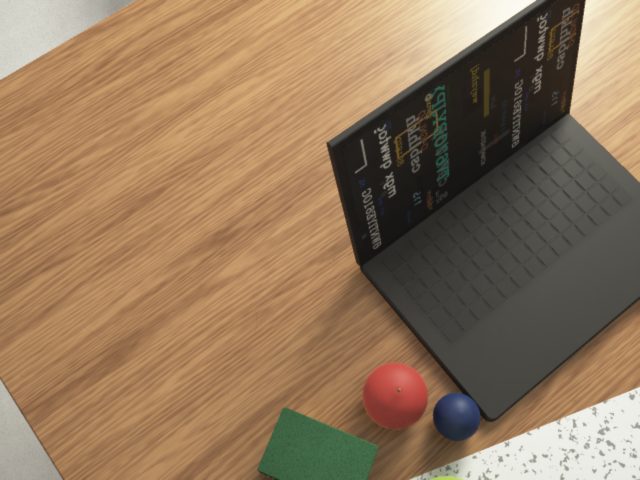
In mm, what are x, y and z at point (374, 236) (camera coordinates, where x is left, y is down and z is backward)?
(-55, -4, -730)

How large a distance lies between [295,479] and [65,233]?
36.0 cm

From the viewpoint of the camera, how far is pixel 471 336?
72.7cm

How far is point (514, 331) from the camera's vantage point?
2.391 ft

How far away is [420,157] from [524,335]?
21.0cm

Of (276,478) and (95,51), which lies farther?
(95,51)

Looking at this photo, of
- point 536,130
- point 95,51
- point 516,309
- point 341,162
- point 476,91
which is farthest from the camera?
point 95,51

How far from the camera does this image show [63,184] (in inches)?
31.37

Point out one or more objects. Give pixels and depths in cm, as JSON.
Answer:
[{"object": "ball", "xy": [456, 416], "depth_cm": 66.6}]

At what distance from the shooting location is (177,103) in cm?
83.5

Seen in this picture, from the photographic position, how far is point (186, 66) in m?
0.854

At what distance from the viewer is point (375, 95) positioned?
0.841m

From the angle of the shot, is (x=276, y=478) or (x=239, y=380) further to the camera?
(x=239, y=380)

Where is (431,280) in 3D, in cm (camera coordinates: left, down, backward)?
(-11.6, 4.2, -74.7)

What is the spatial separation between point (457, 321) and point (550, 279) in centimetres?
11.0

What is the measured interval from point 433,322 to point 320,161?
0.725 feet

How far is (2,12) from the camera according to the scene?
1966mm

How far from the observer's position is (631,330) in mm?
743
